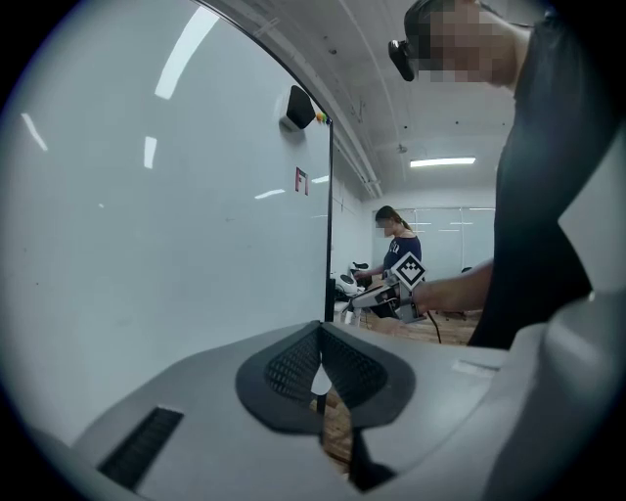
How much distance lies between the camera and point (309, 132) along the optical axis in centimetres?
34.7

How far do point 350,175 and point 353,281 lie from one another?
101.67 inches

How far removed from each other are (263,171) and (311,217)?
166 millimetres

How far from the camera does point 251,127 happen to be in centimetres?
20.4

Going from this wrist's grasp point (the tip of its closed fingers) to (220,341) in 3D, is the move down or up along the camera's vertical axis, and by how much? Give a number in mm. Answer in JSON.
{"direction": "down", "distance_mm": 84}

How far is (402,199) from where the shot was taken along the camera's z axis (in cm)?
324.3

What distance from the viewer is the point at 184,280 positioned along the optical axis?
0.467ft

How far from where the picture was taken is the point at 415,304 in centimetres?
30.5

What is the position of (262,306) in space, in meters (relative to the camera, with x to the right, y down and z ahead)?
(-0.093, 0.103, 0.246)

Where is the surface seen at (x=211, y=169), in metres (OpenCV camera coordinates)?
(-0.140, -0.108, 0.162)

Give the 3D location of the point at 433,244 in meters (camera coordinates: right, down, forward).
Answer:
(2.719, -0.122, 2.837)

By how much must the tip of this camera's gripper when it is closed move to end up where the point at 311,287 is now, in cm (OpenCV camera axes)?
(-1.6, 4.5, 26.8)

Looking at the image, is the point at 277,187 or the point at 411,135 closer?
the point at 277,187

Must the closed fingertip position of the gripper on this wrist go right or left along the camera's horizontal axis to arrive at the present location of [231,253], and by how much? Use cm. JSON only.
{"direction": "left", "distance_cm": 12.9}

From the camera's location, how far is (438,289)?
0.293 m

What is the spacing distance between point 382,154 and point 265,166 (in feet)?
11.871

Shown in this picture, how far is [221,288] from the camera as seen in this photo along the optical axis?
0.602 ft

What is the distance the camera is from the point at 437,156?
7.498ft

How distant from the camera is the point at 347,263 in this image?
2.988 meters

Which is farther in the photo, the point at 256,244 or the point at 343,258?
the point at 343,258

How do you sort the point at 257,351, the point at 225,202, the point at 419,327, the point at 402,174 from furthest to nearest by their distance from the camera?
the point at 402,174 → the point at 419,327 → the point at 225,202 → the point at 257,351

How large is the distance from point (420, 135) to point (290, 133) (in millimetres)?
3454

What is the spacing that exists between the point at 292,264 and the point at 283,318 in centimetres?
11.7

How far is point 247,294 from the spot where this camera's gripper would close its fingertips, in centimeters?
16.1

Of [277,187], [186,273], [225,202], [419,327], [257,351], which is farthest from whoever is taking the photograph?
[419,327]

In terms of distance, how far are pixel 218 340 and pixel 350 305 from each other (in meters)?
0.307
